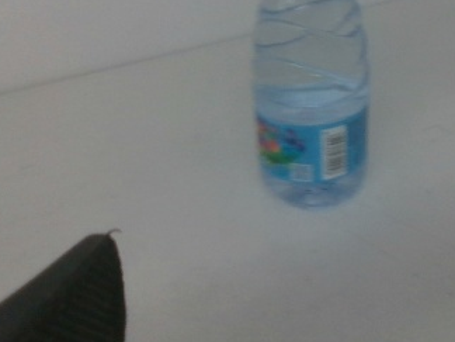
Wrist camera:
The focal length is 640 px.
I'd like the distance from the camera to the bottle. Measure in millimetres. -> 321 mm
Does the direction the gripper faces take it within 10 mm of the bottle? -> no
